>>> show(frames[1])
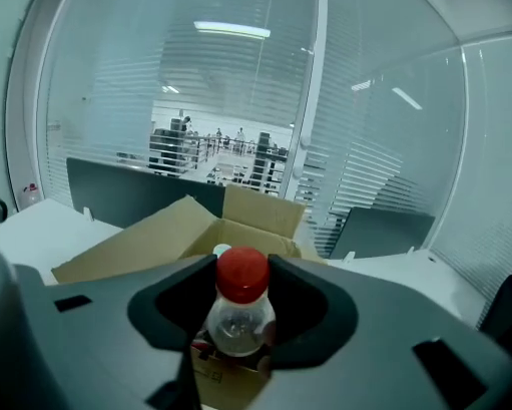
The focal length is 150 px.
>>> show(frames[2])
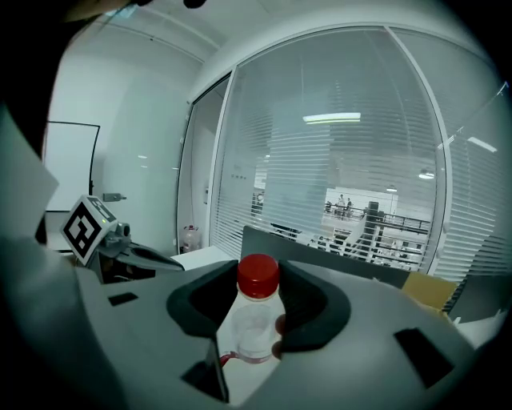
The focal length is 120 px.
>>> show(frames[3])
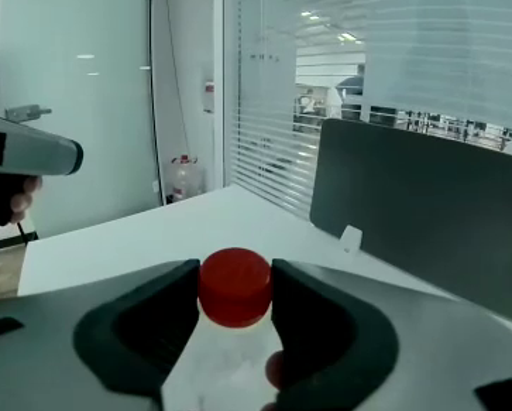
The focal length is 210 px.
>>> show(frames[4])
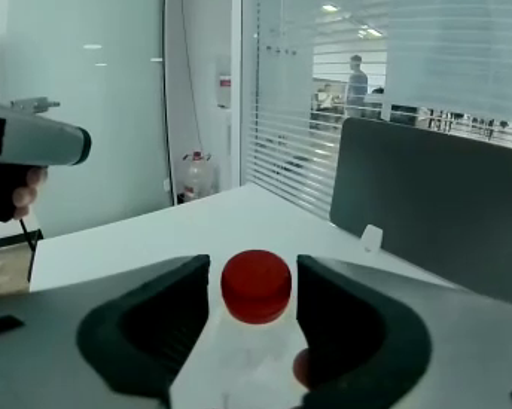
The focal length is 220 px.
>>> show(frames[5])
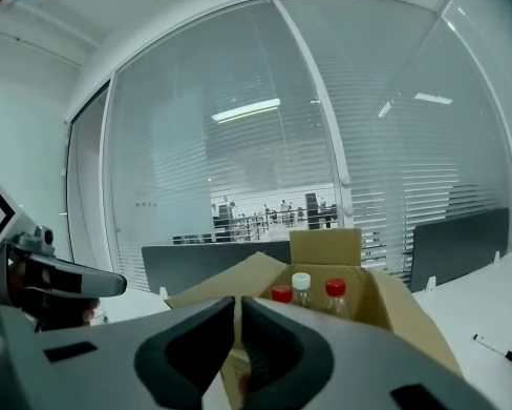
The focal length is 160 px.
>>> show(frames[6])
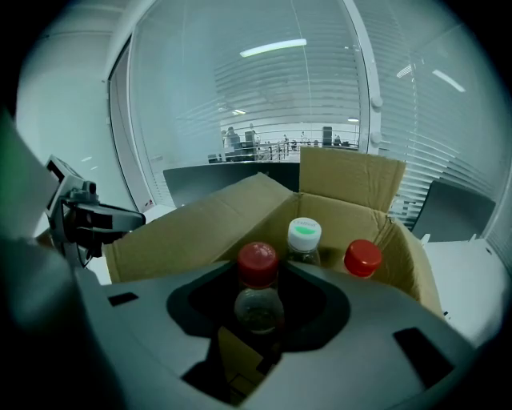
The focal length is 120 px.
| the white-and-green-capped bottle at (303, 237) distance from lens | 4 inches |
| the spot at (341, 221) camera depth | 8 inches |
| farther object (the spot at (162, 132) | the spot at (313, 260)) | The spot at (162, 132) |
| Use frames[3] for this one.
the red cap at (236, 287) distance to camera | 4 inches |
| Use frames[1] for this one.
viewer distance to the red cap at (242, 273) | 4 inches |
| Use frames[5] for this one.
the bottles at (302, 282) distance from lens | 10 inches |
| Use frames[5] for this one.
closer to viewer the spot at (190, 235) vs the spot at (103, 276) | The spot at (103, 276) |
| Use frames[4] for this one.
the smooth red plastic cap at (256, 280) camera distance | 4 inches |
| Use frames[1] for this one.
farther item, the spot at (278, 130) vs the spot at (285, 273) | The spot at (278, 130) |
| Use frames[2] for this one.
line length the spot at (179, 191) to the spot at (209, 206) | 37 inches |
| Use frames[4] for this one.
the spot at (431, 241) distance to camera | 14 inches |
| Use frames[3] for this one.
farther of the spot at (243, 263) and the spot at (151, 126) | The spot at (151, 126) |
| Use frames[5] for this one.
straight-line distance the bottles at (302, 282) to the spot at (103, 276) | 11 inches |
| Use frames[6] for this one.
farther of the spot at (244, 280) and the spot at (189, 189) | The spot at (189, 189) |
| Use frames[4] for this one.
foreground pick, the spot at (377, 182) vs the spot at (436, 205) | The spot at (436, 205) |
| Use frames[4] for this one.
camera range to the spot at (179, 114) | 64 inches |
